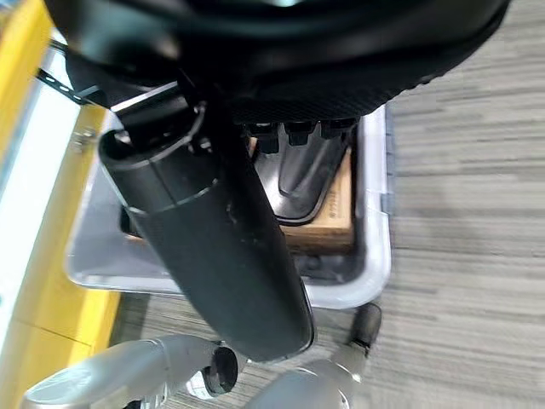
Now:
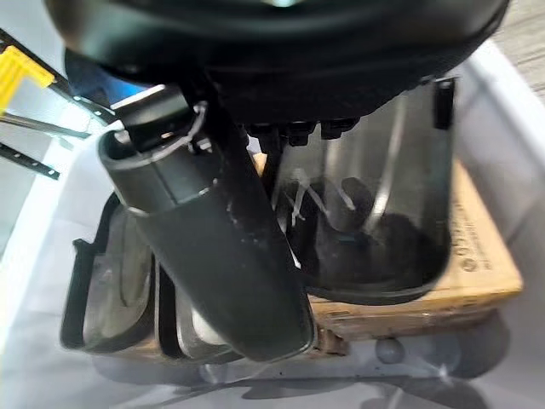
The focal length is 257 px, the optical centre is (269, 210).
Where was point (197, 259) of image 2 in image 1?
on the gripper
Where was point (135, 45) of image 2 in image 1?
on the gripper
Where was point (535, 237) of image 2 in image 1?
[361, 220]
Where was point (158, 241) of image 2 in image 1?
on the gripper
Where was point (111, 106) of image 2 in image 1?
on the gripper
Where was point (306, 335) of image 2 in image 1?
on the gripper
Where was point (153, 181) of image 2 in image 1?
on the gripper
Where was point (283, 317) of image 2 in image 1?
on the gripper
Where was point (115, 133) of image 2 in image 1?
on the gripper
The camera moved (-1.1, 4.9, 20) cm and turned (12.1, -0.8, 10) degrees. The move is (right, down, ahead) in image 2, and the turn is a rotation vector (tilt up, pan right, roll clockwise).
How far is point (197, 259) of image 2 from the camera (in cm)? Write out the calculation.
Match in image 1: it moves with the camera, so can't triangulate
Depth ≈ 6.4 cm
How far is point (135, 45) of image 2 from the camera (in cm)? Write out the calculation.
Match in image 1: it moves with the camera, so can't triangulate
Depth ≈ 4.6 cm
